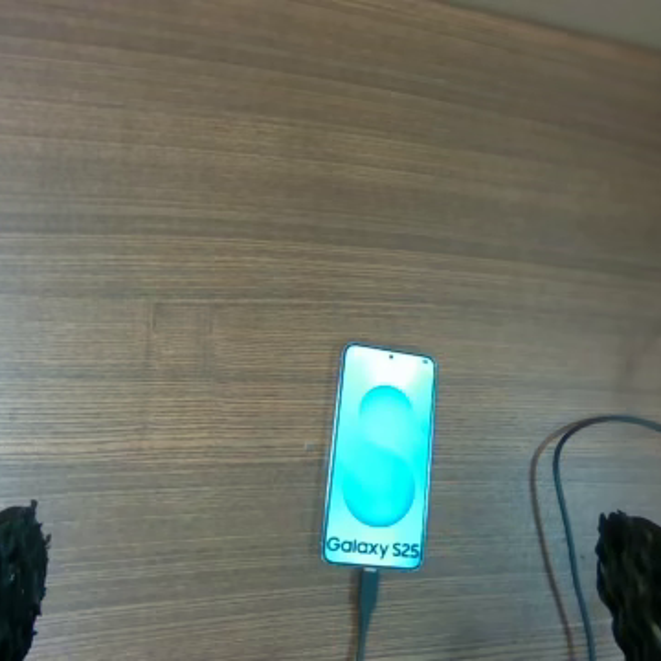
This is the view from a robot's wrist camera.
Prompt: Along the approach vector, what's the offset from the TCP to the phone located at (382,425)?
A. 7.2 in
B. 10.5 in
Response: B

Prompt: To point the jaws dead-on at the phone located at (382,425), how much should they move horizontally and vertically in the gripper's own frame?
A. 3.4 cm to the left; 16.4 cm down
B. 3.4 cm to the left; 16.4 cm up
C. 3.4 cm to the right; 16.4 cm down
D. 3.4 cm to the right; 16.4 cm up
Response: C

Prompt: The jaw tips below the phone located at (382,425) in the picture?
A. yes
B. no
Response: A

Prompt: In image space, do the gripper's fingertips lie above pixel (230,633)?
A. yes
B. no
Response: A

